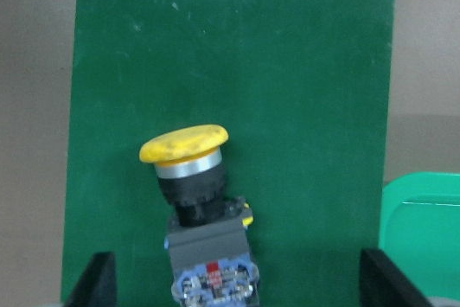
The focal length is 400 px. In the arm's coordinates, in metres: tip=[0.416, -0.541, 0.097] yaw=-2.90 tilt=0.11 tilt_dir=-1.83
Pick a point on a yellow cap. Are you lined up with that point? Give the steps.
Yellow cap: at (185, 144)
Where the gripper would land: (235, 261)
Error right in the picture ≈ -0.019 m
Error up in the picture ≈ 0.047 m
Picture right, in the arm's axes = (cos(yaw), sin(yaw)) = (cos(-2.90), sin(-2.90)) = (-0.971, -0.239)
Picture up, in the arm's axes = (-sin(yaw), cos(yaw)) = (0.239, -0.971)
Move = error right × picture right + error up × picture up = -0.019 × (-0.971, -0.239) + 0.047 × (0.239, -0.971) = (0.030, -0.041) m
New position = tip + move = (0.416, -0.541) + (0.030, -0.041) = (0.446, -0.582) m
Length of the move = √(0.030² + (-0.041)²) = 0.051 m
Lined up (within 0.02 m)? 0.051 ≥ 0.02, so no
